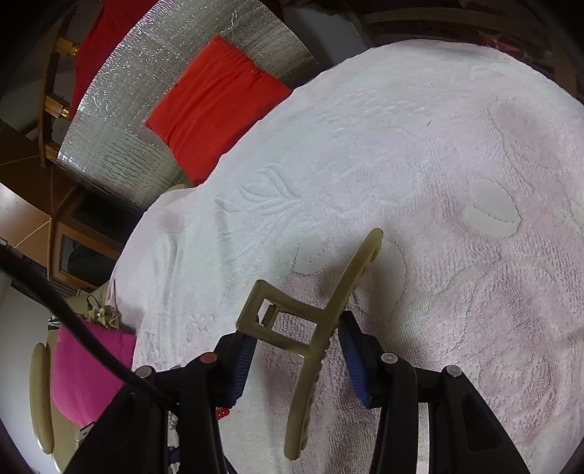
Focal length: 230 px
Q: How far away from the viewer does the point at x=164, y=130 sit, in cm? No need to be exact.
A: 58 cm
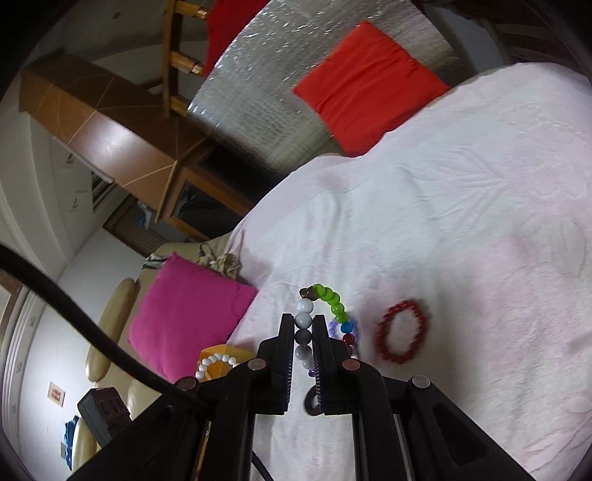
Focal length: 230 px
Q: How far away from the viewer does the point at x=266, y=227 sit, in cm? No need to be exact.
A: 62 cm
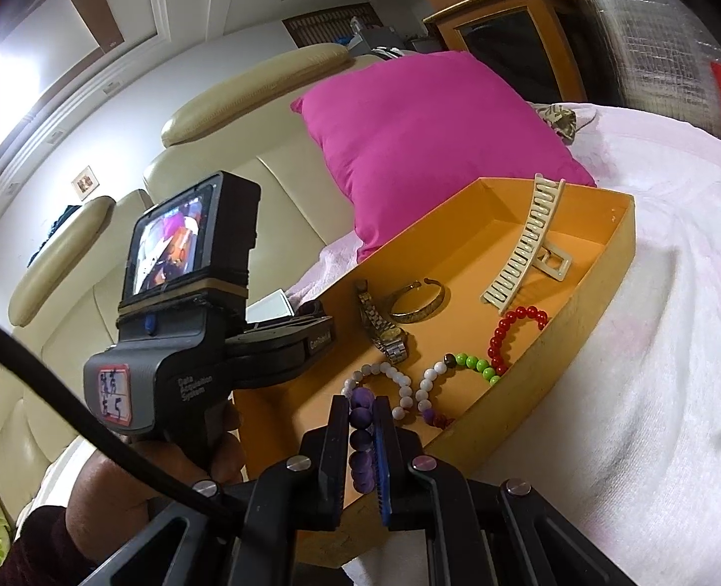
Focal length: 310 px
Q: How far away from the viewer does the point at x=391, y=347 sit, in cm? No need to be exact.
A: 25 cm
